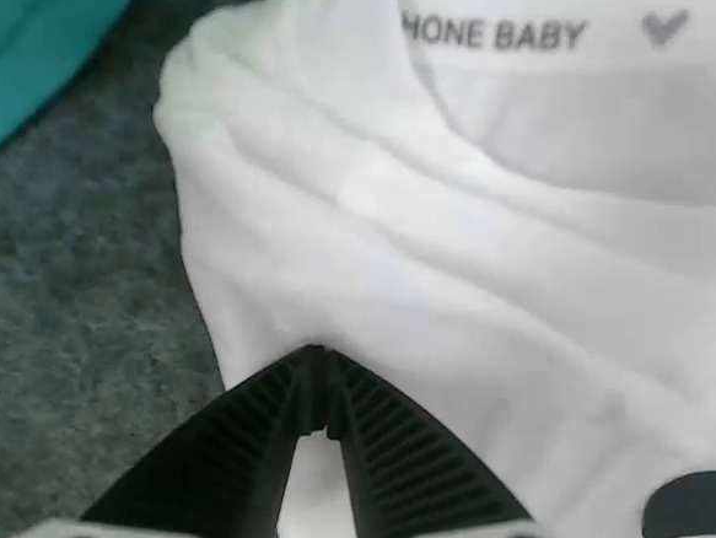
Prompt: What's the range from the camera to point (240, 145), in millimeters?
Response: 105 mm

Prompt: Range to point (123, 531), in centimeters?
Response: 7.4 cm

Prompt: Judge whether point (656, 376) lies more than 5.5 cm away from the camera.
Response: Yes

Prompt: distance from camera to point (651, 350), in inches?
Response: 5.0 in

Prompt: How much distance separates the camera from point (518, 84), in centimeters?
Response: 10.3 cm

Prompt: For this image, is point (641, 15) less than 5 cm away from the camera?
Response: No

